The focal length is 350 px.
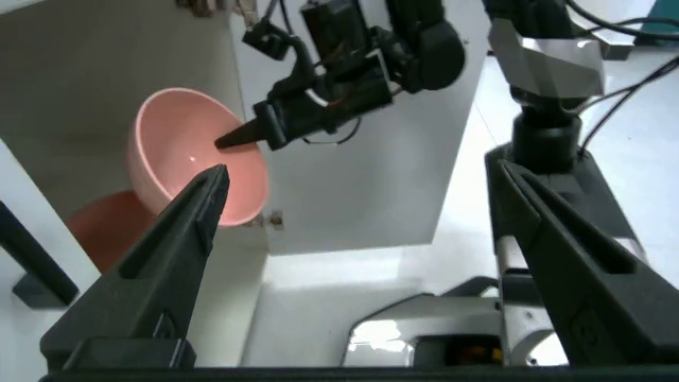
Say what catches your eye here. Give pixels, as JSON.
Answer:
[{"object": "pink bowl", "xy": [191, 154]}]

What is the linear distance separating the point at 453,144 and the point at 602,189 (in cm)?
26.3

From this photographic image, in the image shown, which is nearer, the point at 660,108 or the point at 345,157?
the point at 345,157

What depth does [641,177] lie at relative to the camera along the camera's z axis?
1301 mm

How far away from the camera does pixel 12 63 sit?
1.734 feet

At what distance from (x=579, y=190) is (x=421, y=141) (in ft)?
0.90

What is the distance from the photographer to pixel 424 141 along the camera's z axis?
0.65 meters

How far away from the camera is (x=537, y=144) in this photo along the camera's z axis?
18.15 inches

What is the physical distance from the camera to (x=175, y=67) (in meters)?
0.53

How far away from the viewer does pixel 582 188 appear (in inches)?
17.95

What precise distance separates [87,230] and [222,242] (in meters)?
0.36

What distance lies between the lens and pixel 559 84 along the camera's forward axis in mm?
385

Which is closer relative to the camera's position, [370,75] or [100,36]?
[370,75]

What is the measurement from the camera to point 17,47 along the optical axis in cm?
51.3

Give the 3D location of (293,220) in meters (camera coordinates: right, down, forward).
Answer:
(-0.097, 0.050, 0.732)

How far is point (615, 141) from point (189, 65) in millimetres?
1732

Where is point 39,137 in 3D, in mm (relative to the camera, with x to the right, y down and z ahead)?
(-535, -106, 609)

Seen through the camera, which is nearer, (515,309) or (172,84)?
(515,309)
